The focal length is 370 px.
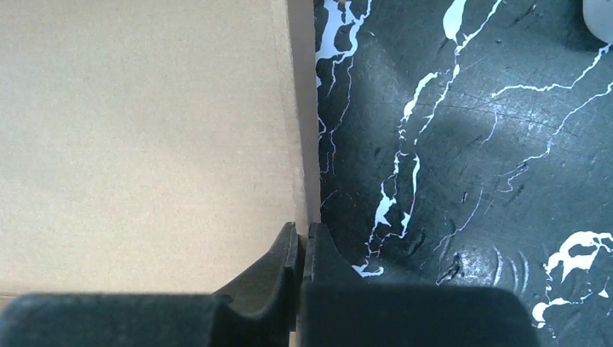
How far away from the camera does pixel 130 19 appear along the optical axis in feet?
0.596

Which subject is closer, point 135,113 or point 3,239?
point 135,113

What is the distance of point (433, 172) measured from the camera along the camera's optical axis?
18.2cm

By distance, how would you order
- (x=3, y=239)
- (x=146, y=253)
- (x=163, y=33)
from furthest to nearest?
(x=3, y=239) → (x=146, y=253) → (x=163, y=33)

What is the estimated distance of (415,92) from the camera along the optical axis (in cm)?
18.0

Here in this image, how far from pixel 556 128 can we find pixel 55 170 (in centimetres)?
25.9

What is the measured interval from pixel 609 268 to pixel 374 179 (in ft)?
0.383

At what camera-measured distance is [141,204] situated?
8.11 inches

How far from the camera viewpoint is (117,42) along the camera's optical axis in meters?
0.186

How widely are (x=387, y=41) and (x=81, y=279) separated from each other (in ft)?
0.738

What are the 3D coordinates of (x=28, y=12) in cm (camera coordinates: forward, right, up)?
(19.2, -13.8, 8.0)

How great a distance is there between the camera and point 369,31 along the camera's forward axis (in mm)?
184

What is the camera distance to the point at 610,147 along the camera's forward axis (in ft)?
0.508

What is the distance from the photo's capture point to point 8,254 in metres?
0.236

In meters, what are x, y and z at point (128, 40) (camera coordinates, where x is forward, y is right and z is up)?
(0.185, -0.086, 0.064)

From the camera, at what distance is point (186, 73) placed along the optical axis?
7.17 inches

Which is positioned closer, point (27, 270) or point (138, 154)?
point (138, 154)

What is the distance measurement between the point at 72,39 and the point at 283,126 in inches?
4.52

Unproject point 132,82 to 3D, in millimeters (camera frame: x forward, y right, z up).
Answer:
(190, -87, 45)

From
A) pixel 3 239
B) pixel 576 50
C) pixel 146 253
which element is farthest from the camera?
pixel 3 239

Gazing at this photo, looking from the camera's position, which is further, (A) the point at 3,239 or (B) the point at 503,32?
(A) the point at 3,239

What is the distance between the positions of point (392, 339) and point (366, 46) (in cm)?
17.5

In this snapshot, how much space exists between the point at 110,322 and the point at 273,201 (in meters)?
0.157
